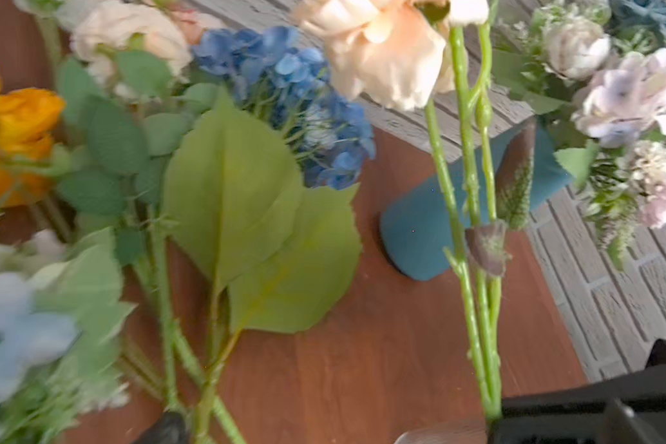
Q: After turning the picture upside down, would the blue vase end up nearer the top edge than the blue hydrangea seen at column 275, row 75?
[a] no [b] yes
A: [b] yes
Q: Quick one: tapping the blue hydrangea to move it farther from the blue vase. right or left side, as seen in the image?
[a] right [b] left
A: [a] right
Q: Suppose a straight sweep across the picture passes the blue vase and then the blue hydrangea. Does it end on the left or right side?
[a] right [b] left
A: [b] left
